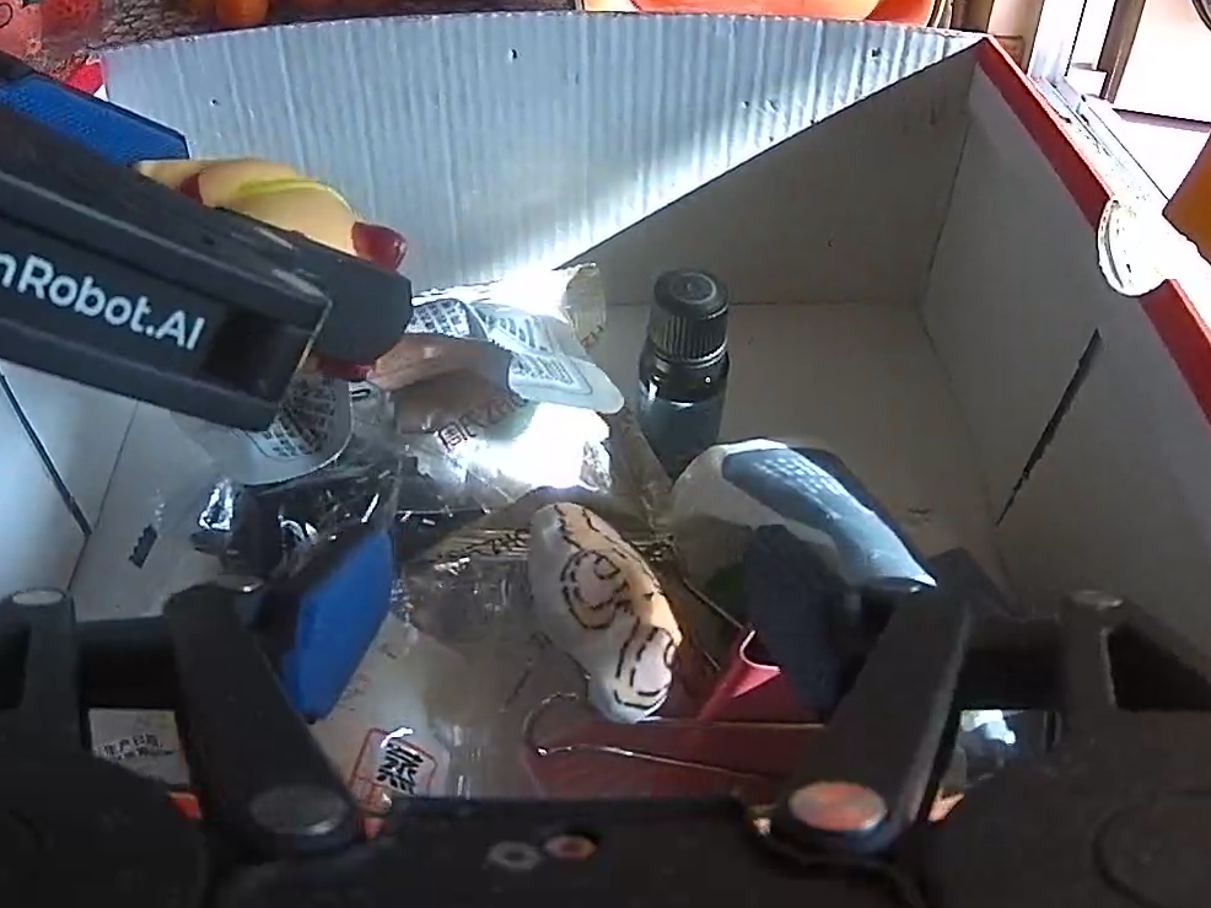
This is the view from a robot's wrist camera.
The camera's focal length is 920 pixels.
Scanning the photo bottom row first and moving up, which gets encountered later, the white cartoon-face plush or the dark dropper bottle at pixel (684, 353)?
The dark dropper bottle
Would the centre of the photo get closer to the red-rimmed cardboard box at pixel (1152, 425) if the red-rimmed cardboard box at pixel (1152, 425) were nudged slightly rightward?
No
